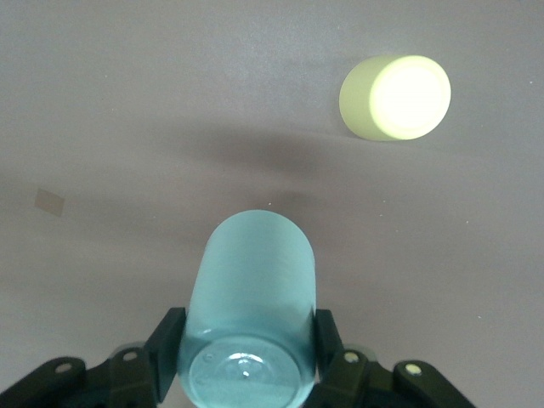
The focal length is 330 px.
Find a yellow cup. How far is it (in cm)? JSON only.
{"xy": [395, 97], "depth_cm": 22.7}
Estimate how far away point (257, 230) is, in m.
0.184
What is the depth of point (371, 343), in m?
0.386
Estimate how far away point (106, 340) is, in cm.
40.3
